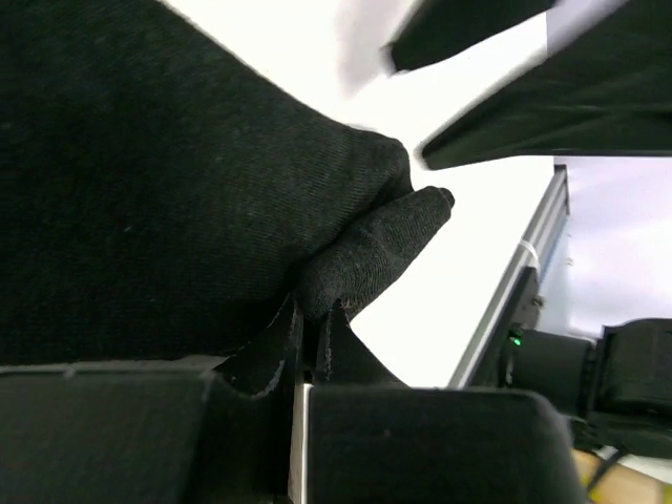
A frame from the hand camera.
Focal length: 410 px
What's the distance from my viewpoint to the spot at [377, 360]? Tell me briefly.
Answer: About 8.7 cm from the camera.
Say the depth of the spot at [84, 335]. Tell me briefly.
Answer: Approximately 9.5 cm.
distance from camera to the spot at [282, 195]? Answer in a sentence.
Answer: That's 13.5 cm.
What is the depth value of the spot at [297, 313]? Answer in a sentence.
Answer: The camera is 12.0 cm from the spot at [297, 313].
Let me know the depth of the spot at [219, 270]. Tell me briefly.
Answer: Roughly 12.0 cm.
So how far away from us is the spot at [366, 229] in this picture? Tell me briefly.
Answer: About 15.2 cm.
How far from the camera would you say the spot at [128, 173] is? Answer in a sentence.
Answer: The spot at [128, 173] sits about 9.9 cm away.
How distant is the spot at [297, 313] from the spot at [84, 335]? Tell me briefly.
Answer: roughly 5.4 cm
